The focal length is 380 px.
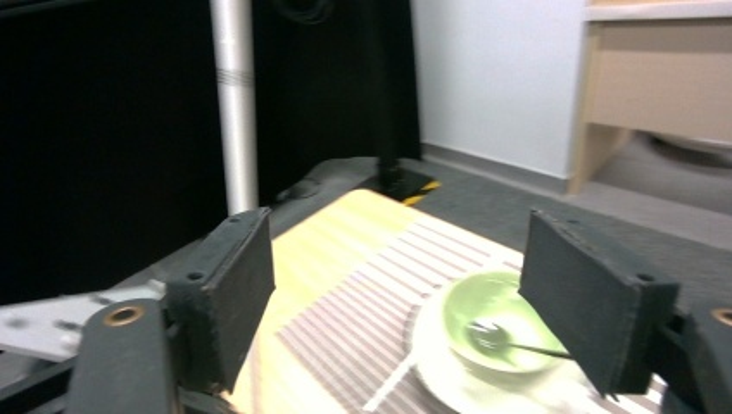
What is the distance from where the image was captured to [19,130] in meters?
1.015

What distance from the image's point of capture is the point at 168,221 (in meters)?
1.419

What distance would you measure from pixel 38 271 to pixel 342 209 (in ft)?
3.742

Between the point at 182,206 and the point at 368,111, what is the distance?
875mm

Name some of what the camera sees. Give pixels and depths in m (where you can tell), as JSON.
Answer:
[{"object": "metal pole", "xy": [233, 104]}, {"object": "bowl", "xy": [491, 321], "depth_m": 0.404}]

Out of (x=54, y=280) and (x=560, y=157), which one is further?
(x=560, y=157)

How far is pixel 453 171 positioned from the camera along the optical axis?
5.985ft

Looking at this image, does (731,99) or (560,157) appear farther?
(560,157)

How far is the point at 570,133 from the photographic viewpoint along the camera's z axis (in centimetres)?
138.5

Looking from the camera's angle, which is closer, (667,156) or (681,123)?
(681,123)

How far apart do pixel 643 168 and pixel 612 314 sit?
6.101 ft

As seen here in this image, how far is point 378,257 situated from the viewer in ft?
1.841

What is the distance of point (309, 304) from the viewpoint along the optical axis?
0.511m

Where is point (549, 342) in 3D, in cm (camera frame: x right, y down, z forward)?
(17.8, 12.9, 35.8)

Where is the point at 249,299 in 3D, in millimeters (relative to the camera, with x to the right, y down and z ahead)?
(-25, 20, 81)

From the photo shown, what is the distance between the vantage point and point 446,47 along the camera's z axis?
1.590 meters

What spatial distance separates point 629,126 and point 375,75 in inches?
35.98

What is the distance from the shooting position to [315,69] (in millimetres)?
1552
